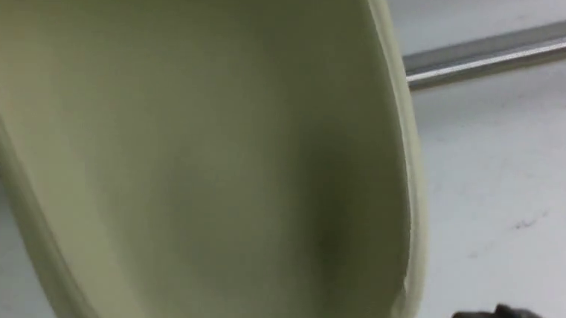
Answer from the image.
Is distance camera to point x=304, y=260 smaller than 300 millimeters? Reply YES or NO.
YES
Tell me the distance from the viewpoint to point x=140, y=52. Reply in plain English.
From the lens, point x=140, y=52 is about 149 millimeters away.
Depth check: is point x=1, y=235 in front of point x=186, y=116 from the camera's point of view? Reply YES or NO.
NO
